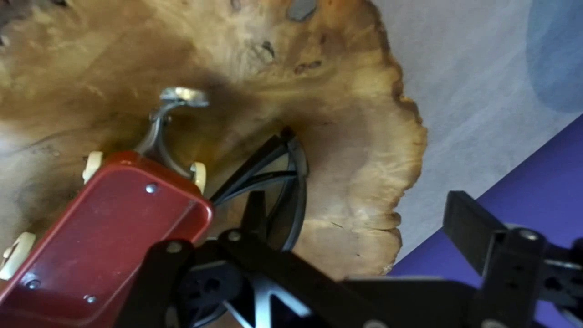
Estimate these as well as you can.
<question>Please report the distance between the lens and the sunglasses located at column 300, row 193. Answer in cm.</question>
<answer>It's roughly 17.3 cm from the lens.</answer>
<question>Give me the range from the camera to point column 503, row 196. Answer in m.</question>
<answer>Around 0.298 m.</answer>
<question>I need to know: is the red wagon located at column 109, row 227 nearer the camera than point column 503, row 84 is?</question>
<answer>yes</answer>
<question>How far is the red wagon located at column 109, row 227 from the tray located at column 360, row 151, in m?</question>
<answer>I'd say 0.123 m.</answer>
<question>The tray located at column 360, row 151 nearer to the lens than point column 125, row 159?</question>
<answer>no</answer>
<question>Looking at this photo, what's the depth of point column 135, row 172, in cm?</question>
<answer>Around 13.9 cm.</answer>
